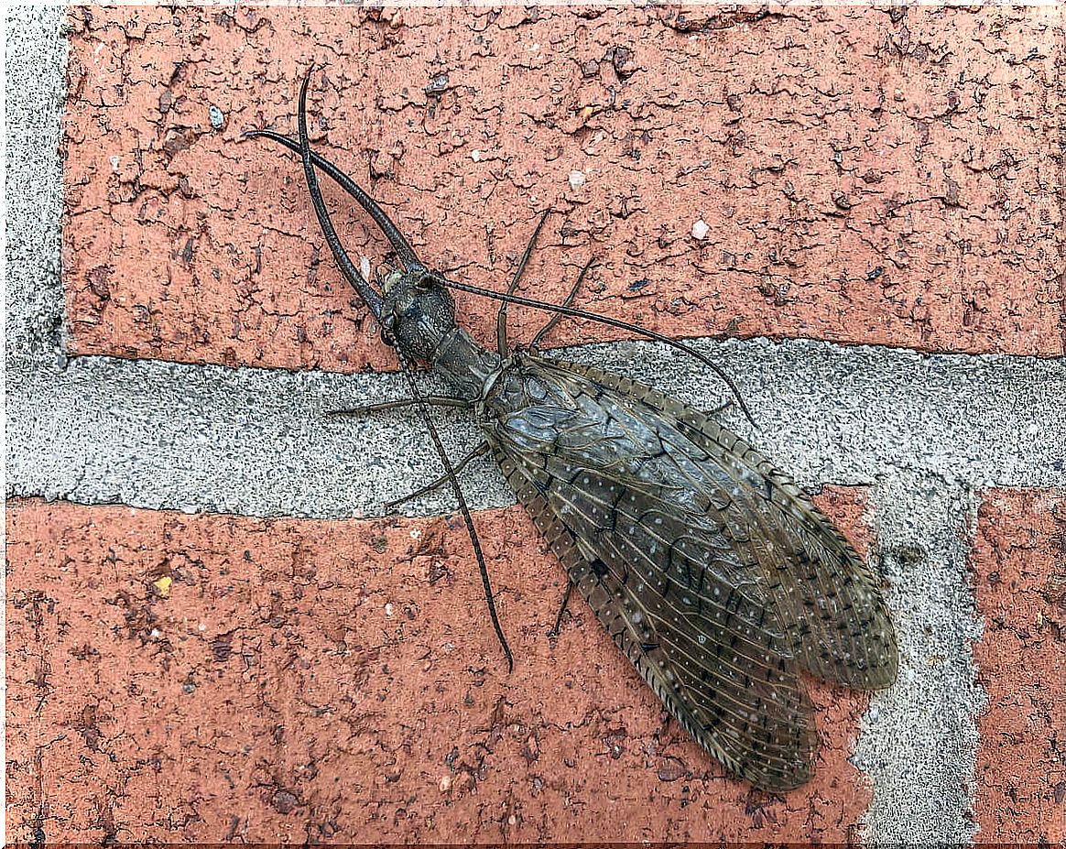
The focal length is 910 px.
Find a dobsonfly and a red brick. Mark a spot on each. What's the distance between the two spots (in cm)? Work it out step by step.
Dobsonfly: at (646, 513), depth ≈ 10.6 cm
Red brick: at (346, 689), depth ≈ 10.1 cm
Gap across the image ≈ 3.9 cm
Depth gap = 10.6 - 10.1 = 0.5 cm
Total distance = √(gap across the image² + depth gap²) = √(3.9² + 0.5²) = 3.9 cm
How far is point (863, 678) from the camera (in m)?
0.103
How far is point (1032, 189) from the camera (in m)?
0.101
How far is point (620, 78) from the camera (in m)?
0.103
